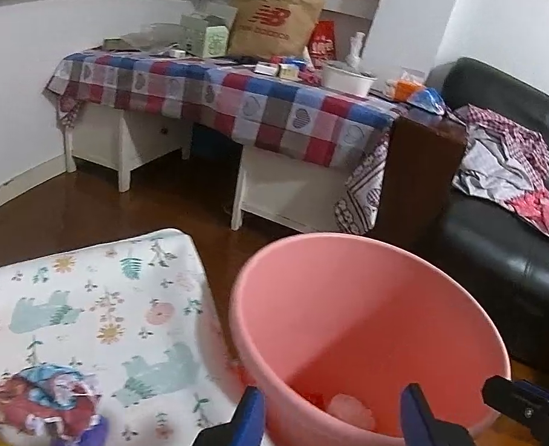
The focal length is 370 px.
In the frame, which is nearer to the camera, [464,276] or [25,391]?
[25,391]

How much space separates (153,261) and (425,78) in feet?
4.196

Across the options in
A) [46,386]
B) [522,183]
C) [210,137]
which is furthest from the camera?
[210,137]

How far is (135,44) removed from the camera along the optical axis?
50.16 inches

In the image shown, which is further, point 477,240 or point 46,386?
point 477,240

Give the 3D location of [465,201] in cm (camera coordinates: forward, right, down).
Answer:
(94.6, 52.4, -7.8)

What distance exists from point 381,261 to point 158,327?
21.7 centimetres

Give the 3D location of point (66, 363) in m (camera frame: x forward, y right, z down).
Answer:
(0.223, -0.153, 0.089)

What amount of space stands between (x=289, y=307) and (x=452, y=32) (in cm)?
144.5

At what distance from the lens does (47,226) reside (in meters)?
1.160

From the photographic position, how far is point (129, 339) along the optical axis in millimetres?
253

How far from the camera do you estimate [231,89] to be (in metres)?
1.027

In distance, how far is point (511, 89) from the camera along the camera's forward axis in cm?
113.2

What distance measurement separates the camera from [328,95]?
95.5 centimetres

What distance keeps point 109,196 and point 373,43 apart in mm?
1185

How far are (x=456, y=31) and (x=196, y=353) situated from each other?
1571mm

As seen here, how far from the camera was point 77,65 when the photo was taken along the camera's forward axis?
1.228 m

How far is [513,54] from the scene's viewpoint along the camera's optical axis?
119.8 cm

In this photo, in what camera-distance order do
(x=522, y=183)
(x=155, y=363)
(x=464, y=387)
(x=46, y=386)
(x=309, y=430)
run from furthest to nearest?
1. (x=522, y=183)
2. (x=464, y=387)
3. (x=155, y=363)
4. (x=309, y=430)
5. (x=46, y=386)

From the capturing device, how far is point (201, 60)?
1.210 meters

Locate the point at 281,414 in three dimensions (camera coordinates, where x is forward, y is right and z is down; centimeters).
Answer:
(19.2, 0.2, 10.8)

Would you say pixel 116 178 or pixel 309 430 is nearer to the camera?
pixel 309 430

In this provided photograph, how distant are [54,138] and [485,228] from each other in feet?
5.393
